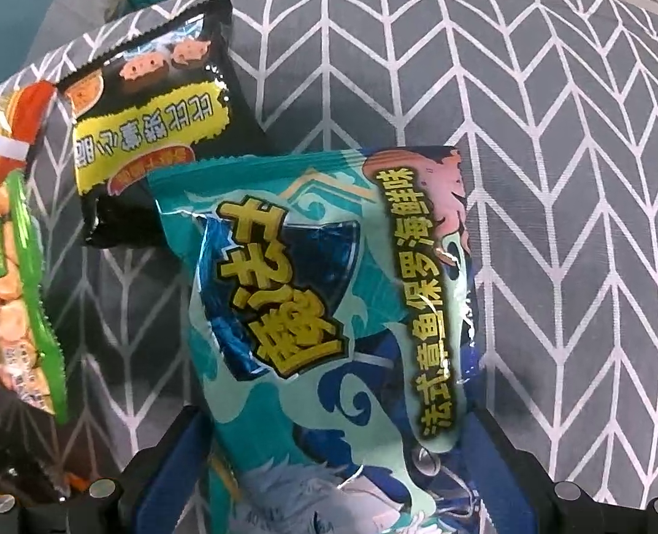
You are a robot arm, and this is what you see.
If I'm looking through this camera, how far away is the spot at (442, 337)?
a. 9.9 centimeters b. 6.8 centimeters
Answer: a.
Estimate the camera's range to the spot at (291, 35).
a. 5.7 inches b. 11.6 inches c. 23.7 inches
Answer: a.
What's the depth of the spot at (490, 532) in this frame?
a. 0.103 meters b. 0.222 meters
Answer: a.
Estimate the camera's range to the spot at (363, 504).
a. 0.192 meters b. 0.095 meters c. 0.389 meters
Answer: b.
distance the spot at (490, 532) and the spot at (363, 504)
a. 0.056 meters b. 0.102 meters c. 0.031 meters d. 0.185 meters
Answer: a.
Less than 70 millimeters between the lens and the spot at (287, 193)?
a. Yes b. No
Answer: b.
